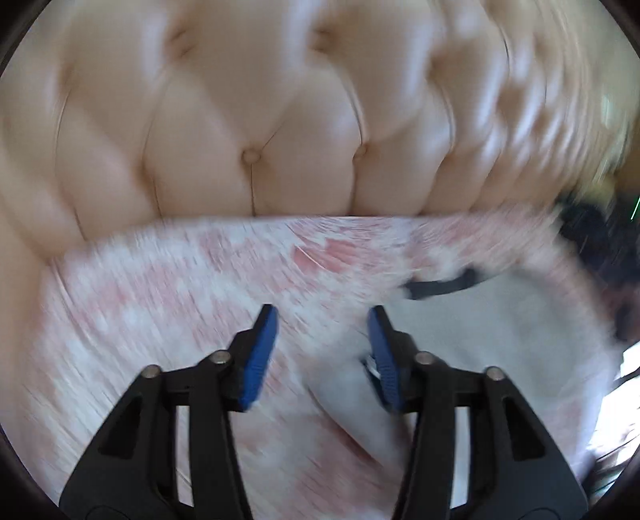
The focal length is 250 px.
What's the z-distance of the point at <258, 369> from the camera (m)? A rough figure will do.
Approx. 0.09 m
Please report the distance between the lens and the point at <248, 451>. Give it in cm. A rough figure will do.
Approx. 13 cm
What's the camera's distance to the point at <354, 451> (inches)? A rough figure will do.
Approx. 6 in
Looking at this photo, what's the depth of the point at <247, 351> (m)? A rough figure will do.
Approx. 0.09 m
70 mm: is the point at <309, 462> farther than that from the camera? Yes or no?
Yes
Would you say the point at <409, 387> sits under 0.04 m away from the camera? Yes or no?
No
